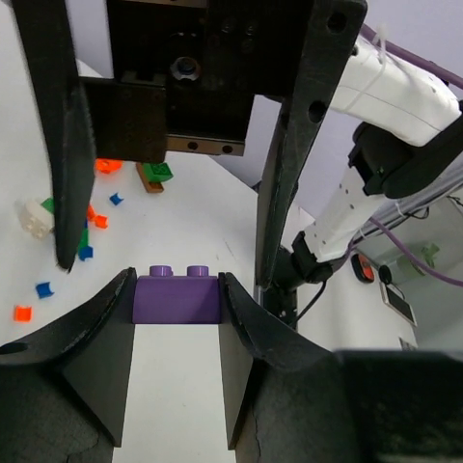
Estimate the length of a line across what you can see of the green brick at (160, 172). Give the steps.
Actual span ≈ 4.9 cm
Endpoints: (144, 172), (171, 172)
Span in pixels = 171 − 144 = 27 px
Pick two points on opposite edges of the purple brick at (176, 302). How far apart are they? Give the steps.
Actual span ≈ 1.7 cm
Endpoints: (176, 276), (176, 323)
Span in pixels = 323 − 276 = 47 px
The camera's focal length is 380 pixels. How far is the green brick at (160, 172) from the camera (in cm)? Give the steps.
Depth = focal length × actual span / span in pixels = 380 × 4.9 / 27 = 69.0 cm
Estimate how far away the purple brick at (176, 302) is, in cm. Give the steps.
Depth = focal length × actual span / span in pixels = 380 × 1.7 / 47 = 13.7 cm
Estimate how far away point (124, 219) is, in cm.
59.3
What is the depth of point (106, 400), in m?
0.095
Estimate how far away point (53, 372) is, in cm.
6.0
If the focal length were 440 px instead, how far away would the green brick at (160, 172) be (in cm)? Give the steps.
Depth = focal length × actual span / span in pixels = 440 × 4.9 / 27 = 79.9 cm
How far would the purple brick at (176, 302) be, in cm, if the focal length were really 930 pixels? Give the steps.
Depth = focal length × actual span / span in pixels = 930 × 1.7 / 47 = 33.6 cm
